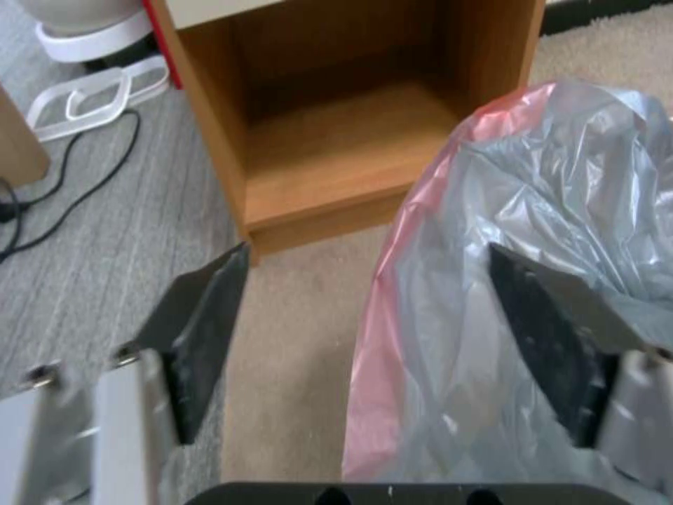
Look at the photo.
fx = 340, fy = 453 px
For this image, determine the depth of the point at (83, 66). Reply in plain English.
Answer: About 94.1 centimeters from the camera.
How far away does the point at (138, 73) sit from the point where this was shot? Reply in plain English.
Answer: The camera is 90.1 centimeters from the point at (138, 73).
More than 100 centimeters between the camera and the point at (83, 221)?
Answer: No
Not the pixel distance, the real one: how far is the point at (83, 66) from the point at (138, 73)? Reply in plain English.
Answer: About 18.5 centimeters apart.
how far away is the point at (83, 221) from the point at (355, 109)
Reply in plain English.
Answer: Looks like 53.5 centimeters.
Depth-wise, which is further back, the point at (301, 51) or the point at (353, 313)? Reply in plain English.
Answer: The point at (301, 51), by depth.
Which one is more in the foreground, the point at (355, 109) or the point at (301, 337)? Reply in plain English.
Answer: It's the point at (301, 337).
